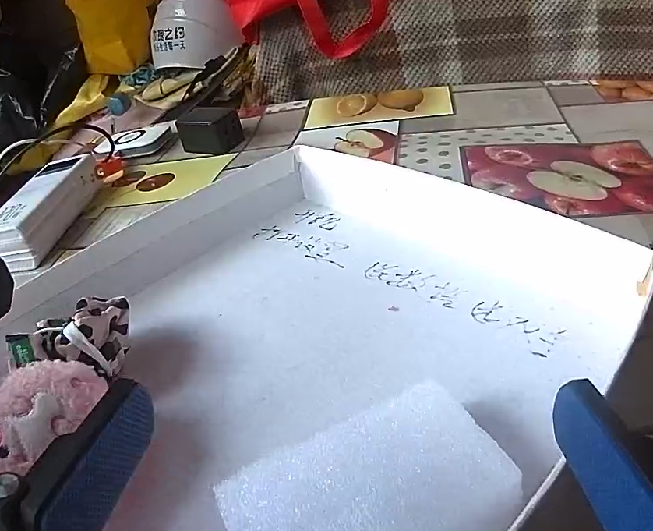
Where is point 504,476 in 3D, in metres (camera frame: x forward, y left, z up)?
(0.133, -0.055, -0.067)

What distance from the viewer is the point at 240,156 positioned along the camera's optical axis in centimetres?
46.2

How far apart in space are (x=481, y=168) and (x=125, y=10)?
2.400 ft

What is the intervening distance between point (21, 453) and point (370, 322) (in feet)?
0.542

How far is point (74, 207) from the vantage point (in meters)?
0.404

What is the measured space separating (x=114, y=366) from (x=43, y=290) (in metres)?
0.078

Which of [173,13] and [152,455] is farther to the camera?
[173,13]

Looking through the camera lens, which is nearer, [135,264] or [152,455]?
[152,455]

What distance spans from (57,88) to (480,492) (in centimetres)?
96.7

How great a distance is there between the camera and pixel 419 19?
57.5 cm

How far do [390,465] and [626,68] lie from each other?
23.94 inches

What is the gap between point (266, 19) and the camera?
0.623 m

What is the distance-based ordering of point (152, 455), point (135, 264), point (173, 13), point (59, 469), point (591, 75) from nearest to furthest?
1. point (59, 469)
2. point (152, 455)
3. point (135, 264)
4. point (591, 75)
5. point (173, 13)

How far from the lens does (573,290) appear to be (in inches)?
7.99

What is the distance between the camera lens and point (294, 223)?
0.320 meters

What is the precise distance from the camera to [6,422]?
0.485ft

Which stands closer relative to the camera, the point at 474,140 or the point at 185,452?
the point at 185,452

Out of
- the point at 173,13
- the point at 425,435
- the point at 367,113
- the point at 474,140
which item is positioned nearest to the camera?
the point at 425,435

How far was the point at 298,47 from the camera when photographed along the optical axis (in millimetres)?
639

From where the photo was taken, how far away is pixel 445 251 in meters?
0.258

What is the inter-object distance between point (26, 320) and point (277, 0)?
0.524 metres

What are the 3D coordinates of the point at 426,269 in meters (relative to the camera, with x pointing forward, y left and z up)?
(0.254, -0.053, -0.002)

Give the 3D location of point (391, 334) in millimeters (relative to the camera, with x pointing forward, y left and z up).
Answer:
(220, -30, -32)
